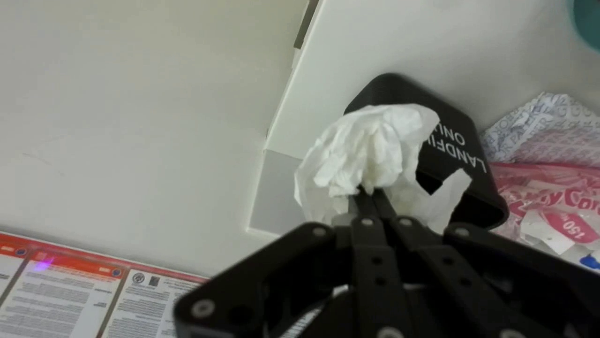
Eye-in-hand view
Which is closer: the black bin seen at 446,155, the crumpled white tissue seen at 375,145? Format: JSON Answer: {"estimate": "crumpled white tissue"}
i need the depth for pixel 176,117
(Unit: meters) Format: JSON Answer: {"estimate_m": 0.57}
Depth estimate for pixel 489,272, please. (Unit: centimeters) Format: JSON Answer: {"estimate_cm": 11}
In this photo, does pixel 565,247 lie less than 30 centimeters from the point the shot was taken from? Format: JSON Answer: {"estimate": false}
